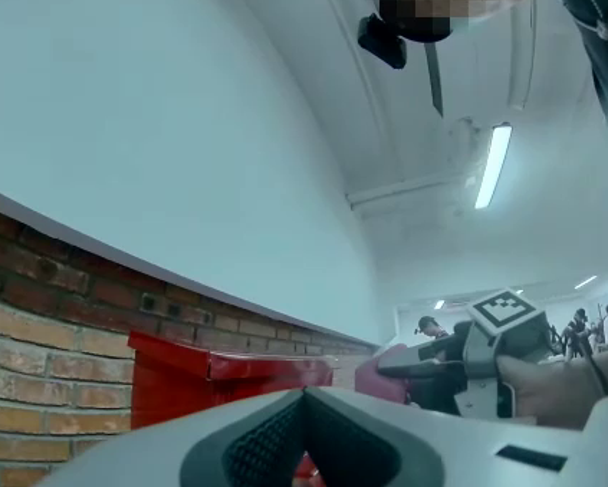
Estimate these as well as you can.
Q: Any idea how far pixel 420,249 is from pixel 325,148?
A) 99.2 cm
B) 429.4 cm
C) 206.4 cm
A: C
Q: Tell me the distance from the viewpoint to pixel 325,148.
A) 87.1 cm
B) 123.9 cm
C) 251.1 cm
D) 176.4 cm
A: D
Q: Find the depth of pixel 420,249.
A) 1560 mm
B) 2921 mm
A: B
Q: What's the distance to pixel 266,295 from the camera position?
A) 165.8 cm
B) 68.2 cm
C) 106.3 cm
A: B
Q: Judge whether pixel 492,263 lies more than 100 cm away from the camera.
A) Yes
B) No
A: A
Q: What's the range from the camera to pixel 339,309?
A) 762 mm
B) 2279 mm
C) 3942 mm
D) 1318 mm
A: D
